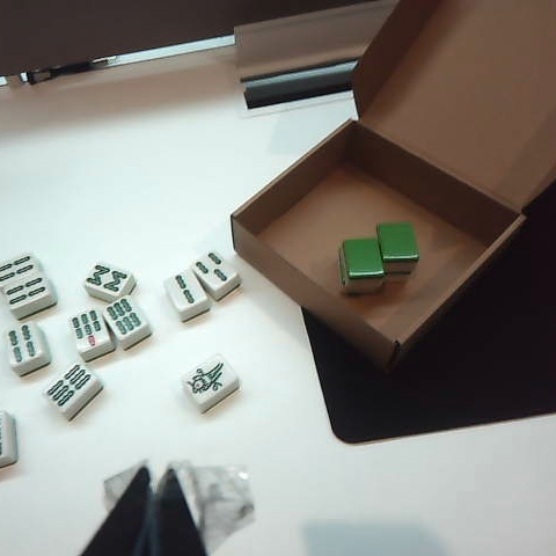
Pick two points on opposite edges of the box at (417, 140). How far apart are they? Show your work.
Actual span ≈ 20.9 cm
Edges: (353, 90), (522, 223)
Span in the image = sqrt((522 - 353)^2 + (223 - 90)^2) = 215 px
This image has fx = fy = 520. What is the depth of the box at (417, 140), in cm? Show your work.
Distance = focal length * actual span / span in the image = 520 * 20.9 / 215 = 50.5 cm
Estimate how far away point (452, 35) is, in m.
0.536
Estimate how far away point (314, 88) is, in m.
0.705
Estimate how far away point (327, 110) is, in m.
0.679
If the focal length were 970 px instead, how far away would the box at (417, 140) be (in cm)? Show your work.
Distance = focal length * actual span / span in the image = 970 * 20.9 / 215 = 94.3 cm
